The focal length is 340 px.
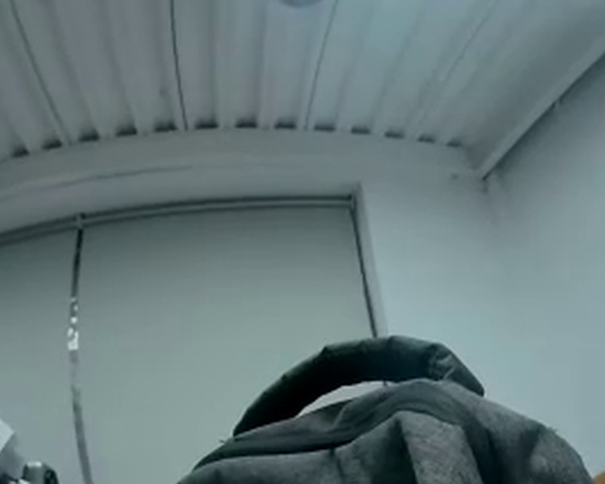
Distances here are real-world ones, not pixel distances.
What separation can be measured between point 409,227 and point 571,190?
1285mm

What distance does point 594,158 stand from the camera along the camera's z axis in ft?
6.18

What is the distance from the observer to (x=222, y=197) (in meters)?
2.99

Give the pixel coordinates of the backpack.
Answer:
(361,448)

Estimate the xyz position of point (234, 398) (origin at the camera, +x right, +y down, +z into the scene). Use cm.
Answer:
(-51.6, 100.3, 231.5)

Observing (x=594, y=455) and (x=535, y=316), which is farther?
(x=535, y=316)

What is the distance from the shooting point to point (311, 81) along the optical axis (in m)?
2.52

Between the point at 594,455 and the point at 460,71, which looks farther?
the point at 460,71

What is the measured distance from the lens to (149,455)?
2.13 meters

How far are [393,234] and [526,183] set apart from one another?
1.24 meters

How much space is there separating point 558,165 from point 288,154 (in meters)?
2.04

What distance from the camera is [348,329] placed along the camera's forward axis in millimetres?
2561

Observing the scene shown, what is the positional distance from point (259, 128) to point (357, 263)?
1.27m

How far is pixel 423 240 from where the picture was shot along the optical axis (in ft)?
8.74

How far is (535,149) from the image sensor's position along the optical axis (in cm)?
250.4

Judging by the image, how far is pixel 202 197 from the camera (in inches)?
116.64

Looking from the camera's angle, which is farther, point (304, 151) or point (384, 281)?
point (304, 151)

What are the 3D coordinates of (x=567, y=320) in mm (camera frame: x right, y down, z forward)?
(1866, 485, 1955)
